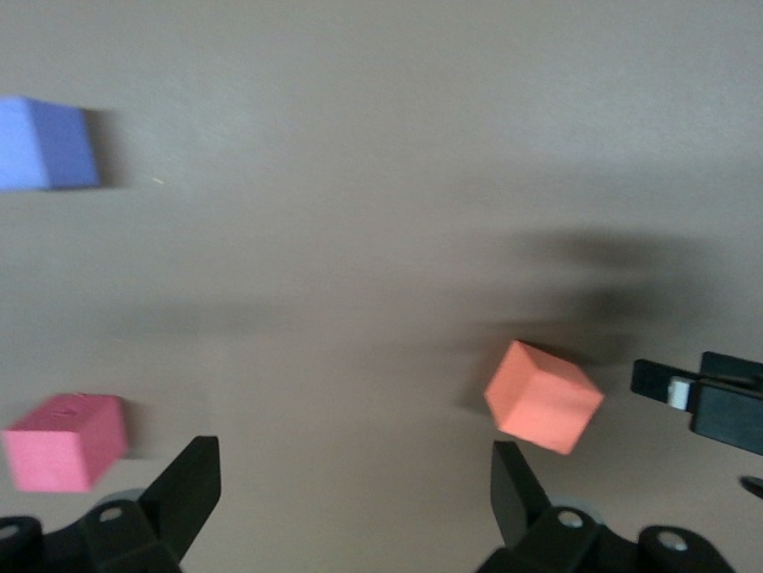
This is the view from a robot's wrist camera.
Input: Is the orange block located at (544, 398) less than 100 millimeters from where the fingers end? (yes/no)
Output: No.
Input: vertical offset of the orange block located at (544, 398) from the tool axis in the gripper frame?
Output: 37 millimeters down.
